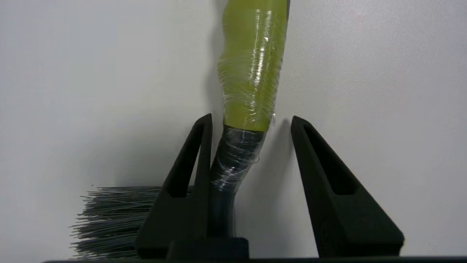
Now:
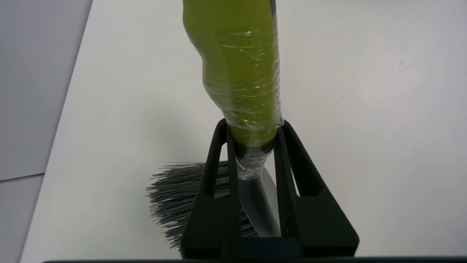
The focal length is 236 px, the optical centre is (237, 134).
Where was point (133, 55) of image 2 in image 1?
out of view
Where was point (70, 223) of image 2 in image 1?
out of view
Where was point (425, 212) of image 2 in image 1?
out of view
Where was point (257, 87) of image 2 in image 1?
moved
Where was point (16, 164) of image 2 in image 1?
out of view
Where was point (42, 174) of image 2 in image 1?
out of view
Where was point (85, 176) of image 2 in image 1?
out of view
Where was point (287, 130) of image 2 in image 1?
on the gripper
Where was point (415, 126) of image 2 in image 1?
out of view
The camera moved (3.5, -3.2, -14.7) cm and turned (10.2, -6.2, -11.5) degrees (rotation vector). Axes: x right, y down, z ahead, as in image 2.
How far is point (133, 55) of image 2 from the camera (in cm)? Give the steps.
In image 1: out of view, so can't triangulate
Depth by eye ≈ 30.4 cm
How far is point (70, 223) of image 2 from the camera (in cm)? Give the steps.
In image 1: out of view, so can't triangulate
Depth by eye ≈ 32.2 cm
